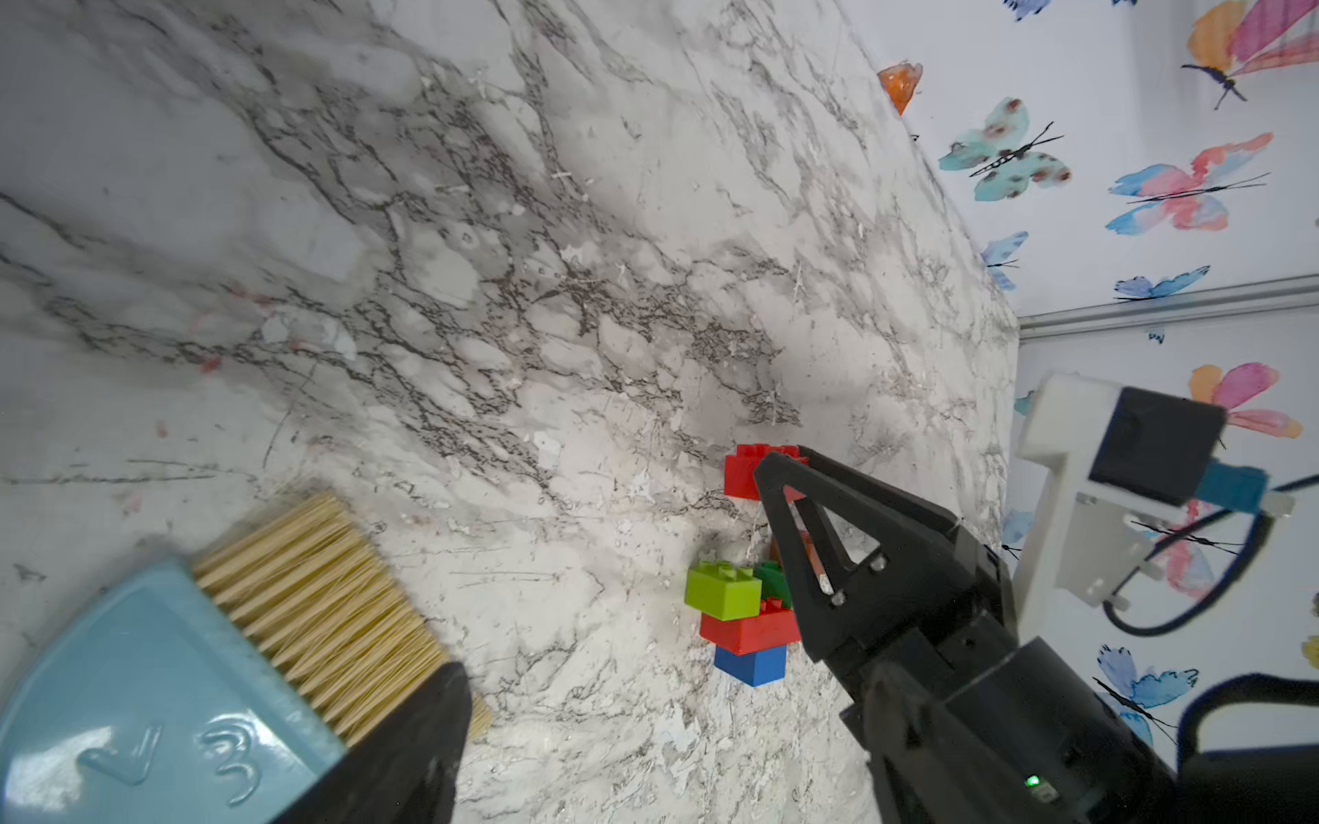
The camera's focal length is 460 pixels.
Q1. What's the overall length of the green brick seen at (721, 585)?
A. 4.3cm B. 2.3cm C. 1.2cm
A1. A

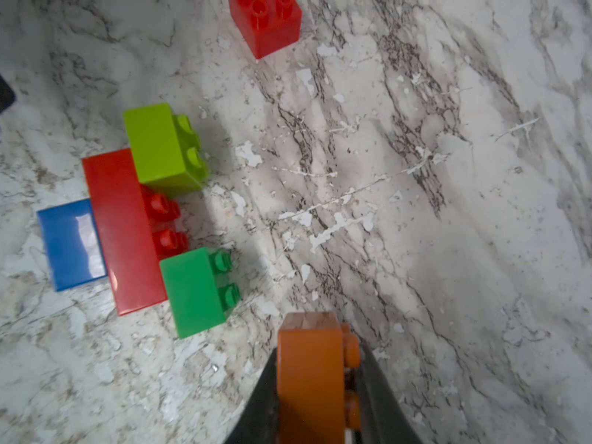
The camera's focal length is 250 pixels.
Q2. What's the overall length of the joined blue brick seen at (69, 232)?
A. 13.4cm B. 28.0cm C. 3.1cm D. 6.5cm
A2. C

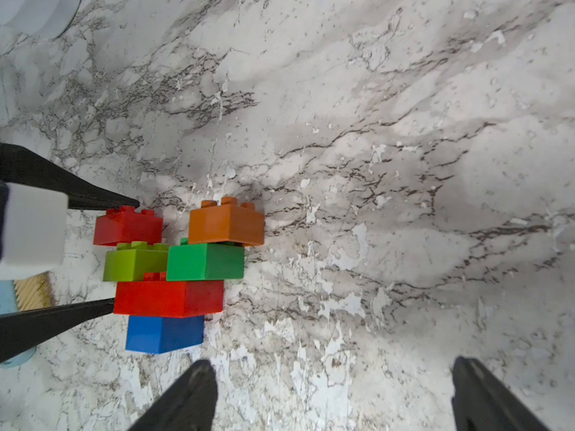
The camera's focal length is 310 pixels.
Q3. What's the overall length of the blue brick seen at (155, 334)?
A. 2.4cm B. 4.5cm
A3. B

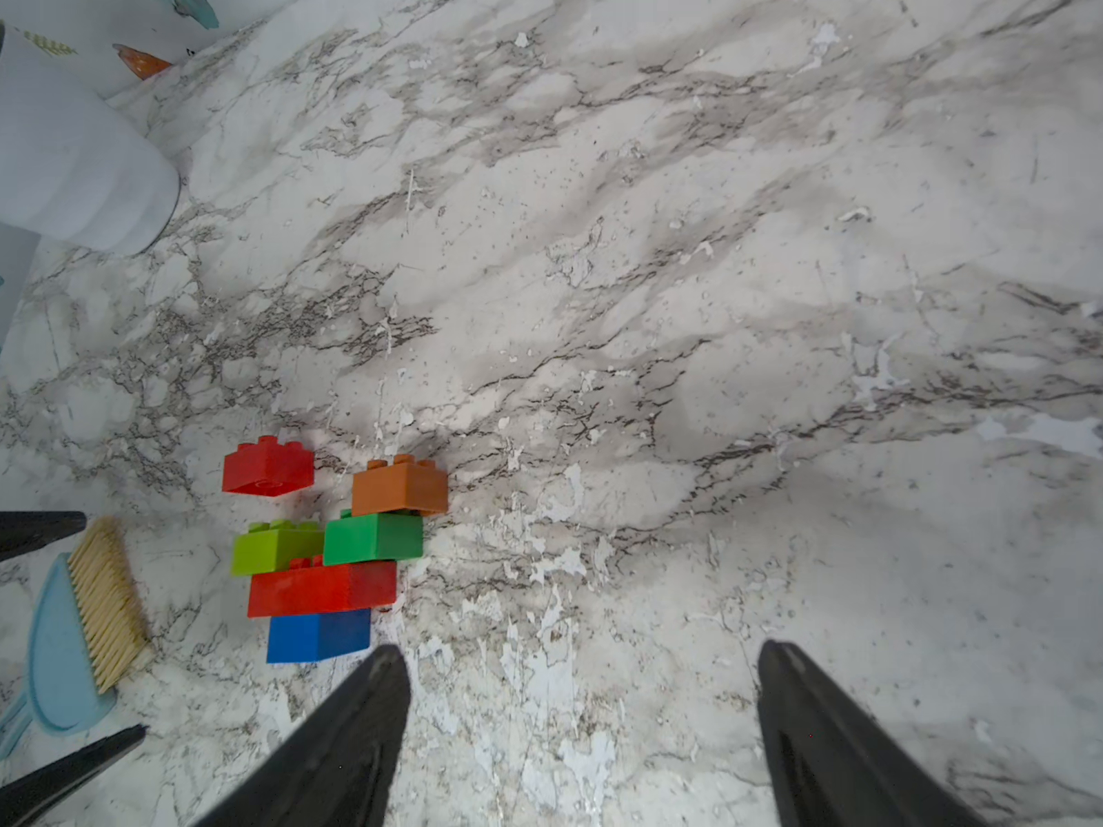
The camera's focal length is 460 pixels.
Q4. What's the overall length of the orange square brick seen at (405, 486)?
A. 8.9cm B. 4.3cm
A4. B

